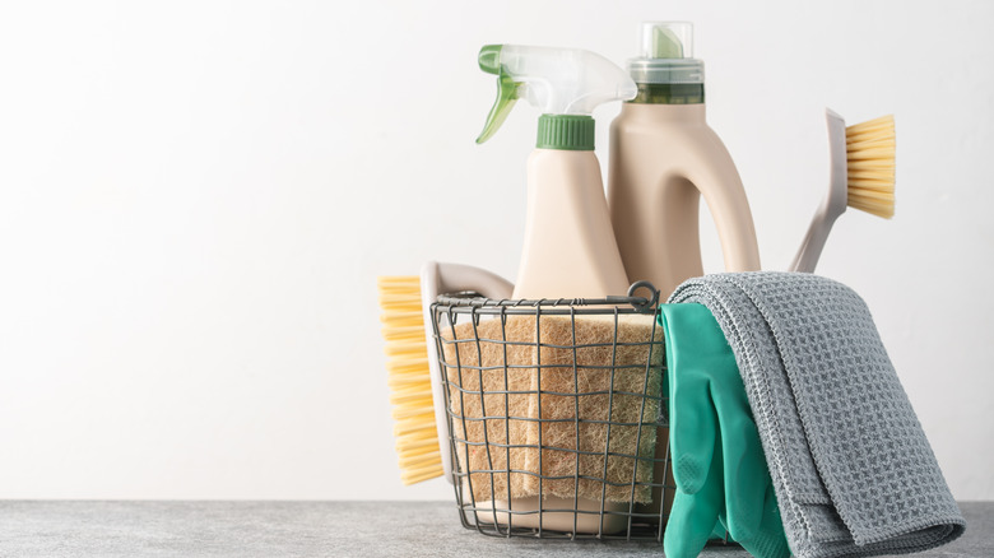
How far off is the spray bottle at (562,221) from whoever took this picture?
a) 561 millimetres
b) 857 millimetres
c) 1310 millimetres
b) 857 millimetres
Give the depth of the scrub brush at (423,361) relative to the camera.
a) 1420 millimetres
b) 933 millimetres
b) 933 millimetres
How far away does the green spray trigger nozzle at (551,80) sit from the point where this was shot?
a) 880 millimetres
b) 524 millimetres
a) 880 millimetres
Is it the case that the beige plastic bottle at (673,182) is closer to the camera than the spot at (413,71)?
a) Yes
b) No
a) Yes
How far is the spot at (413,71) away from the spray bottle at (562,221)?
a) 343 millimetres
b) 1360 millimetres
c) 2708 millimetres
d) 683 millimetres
a) 343 millimetres
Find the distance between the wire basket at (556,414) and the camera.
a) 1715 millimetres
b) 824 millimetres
b) 824 millimetres
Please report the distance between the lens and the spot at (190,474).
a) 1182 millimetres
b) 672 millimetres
a) 1182 millimetres
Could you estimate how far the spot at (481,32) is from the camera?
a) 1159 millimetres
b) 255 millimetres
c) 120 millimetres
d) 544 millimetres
a) 1159 millimetres
